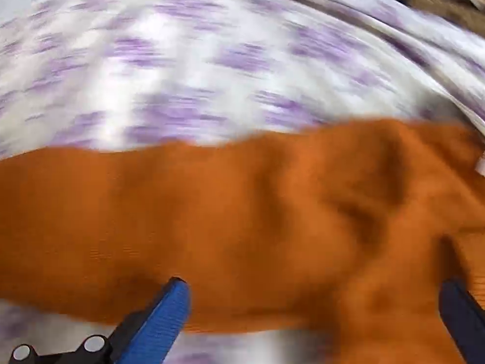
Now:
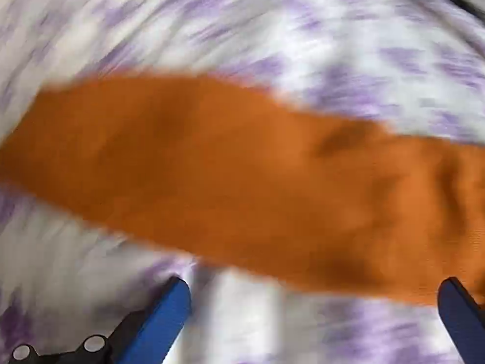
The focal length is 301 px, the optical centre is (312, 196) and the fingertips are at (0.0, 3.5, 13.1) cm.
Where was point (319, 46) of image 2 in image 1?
[144, 78]
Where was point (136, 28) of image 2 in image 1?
[7, 113]
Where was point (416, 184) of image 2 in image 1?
[218, 196]
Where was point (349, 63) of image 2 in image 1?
[174, 85]
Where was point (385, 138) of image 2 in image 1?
[186, 156]
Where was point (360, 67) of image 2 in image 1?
[186, 86]
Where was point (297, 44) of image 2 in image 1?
[119, 86]
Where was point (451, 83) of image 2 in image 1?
[305, 65]
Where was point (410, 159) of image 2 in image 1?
[219, 169]
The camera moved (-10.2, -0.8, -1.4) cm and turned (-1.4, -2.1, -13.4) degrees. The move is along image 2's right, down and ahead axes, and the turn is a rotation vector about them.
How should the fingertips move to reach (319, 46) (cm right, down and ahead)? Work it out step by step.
In image 1: (144, 78)
Lens distortion: too large to triangulate
Depth by eye ≈ 20.8 cm
Right of the camera ≈ 0.5 cm
Down from the camera ≈ -11.4 cm
From the fingertips = (right, down, depth) - fingertips = (0.5, -11.4, 20.8) - (0.0, 3.5, 13.1) = (0.5, -14.9, 7.7) cm
Would the fingertips close on that exact spot? no
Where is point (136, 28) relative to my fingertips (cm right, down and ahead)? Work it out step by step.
In image 1: (7, 113)
Lens distortion: too large to triangulate
Depth by eye ≈ 16.3 cm
Right of the camera ≈ -12.7 cm
Down from the camera ≈ -12.0 cm
From the fingertips = (right, down, depth) - fingertips = (-12.7, -12.0, 16.3) - (0.0, 3.5, 13.1) = (-12.7, -15.5, 3.2) cm
Would the fingertips close on that exact spot? no
